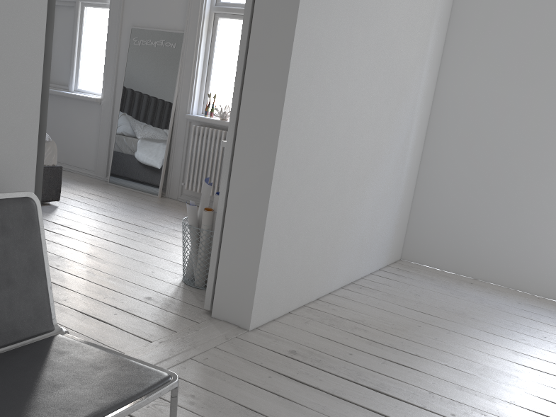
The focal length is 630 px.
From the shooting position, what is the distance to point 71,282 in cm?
327

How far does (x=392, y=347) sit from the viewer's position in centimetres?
308

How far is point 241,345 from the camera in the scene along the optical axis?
9.21ft

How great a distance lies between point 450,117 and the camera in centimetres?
472

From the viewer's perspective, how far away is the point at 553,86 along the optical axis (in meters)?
4.38

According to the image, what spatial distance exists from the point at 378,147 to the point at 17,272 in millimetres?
2840

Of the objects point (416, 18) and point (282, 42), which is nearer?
point (282, 42)

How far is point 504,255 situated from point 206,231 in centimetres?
237

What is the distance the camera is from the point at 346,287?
3989 millimetres

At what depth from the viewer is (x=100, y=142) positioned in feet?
21.0

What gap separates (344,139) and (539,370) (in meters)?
1.53

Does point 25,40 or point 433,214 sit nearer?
point 25,40

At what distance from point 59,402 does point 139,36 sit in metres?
5.29

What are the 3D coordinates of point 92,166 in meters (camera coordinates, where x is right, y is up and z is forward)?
(-1.94, 0.45, 6.51)

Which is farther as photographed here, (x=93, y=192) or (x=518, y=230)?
(x=93, y=192)

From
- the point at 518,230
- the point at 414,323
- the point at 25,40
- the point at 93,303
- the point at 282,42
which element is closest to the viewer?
the point at 25,40

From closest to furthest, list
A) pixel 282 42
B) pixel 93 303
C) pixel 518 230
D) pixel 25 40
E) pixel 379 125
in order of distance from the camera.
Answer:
pixel 25 40 < pixel 282 42 < pixel 93 303 < pixel 379 125 < pixel 518 230

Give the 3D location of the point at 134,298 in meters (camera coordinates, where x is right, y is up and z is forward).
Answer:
(-0.74, -0.46, 3.19)

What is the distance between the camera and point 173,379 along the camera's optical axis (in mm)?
1407

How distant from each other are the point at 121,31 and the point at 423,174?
10.8 ft

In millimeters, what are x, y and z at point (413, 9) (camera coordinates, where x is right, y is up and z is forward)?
(839, 1230, 3981)

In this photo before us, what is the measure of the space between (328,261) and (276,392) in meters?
1.37

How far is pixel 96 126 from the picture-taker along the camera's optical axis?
6437mm
